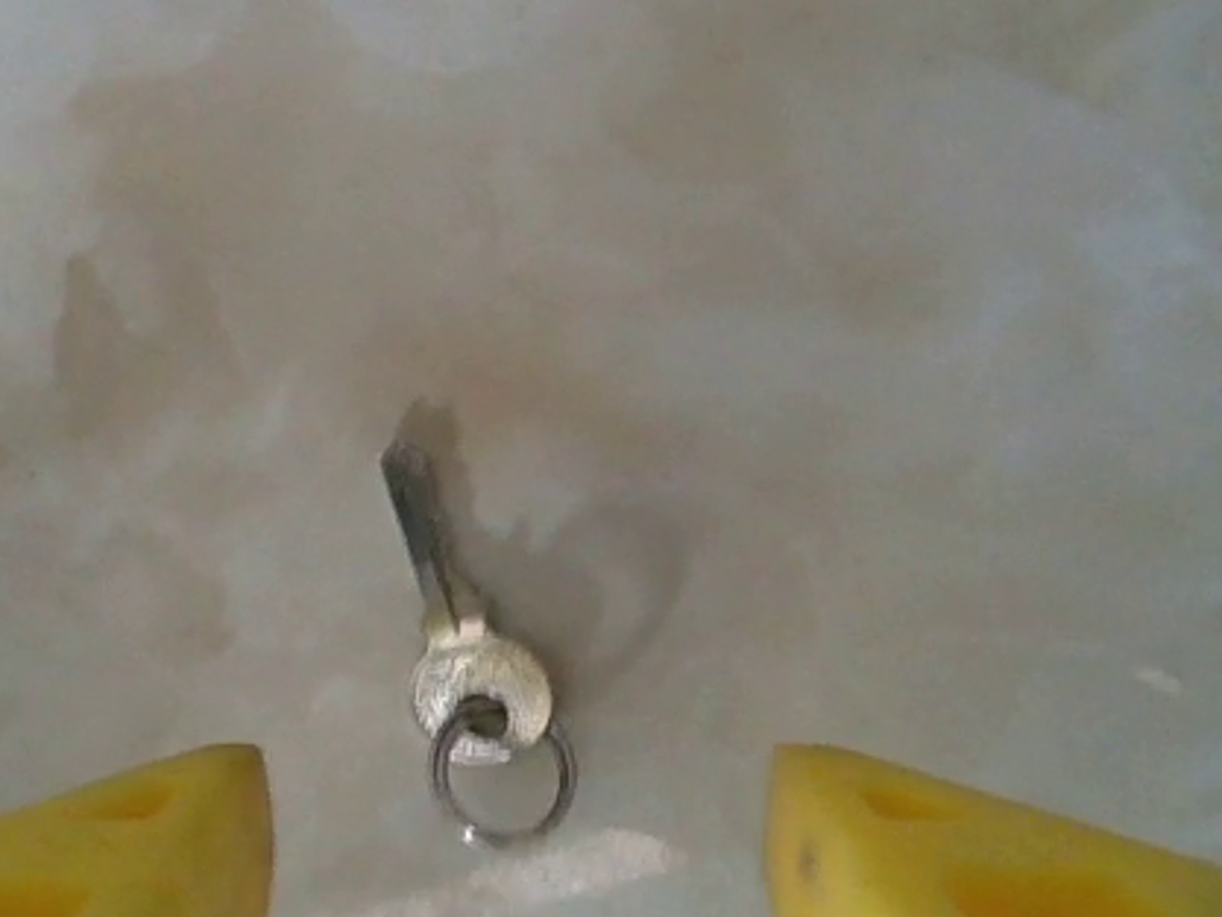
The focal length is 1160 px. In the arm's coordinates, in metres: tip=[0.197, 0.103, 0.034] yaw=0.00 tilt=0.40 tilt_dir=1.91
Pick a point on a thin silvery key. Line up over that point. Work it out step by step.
Thin silvery key: pixel (449, 619)
Where the gripper would land: (554, 685)
Error right in the picture ≈ -0.011 m
Error up in the picture ≈ 0.007 m
Picture right, in the arm's axes = (cos(yaw), sin(yaw)) = (cos(0.00), sin(0.00)) = (1.000, 0.000)
Picture up, in the arm's axes = (-sin(yaw), cos(yaw)) = (0.000, 1.000)
Move = error right × picture right + error up × picture up = -0.011 × (1.000, 0.000) + 0.007 × (0.000, 1.000) = (-0.011, 0.007) m
Target = tip + move = (0.197, 0.103) + (-0.011, 0.007) = (0.186, 0.110) m
Length of the move = √((-0.011)² + 0.007²) = 0.013 m
Lined up already (within 0.02 m)? 0.013 < 0.02, so yes
